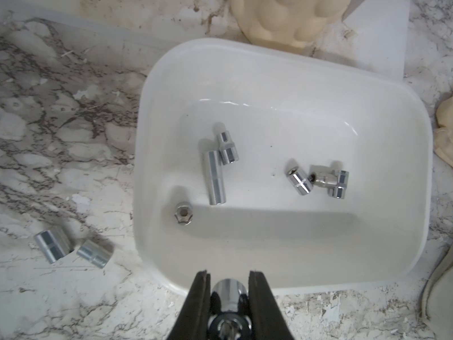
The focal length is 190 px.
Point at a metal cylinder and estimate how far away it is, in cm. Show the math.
Location: (212, 158)
Edges: (211, 151), (217, 204)
Apparent span = sqrt((217 - 211)**2 + (204 - 151)**2) = 53 px
True span ~ 4.8 cm
Depth = focal length * true span / apparent span = 190 * 4.8 / 53 = 17.2 cm
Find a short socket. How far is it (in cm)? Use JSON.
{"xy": [227, 148], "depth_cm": 18.2}
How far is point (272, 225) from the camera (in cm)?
20.6
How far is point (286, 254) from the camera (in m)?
0.188
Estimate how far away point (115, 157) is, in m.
0.176
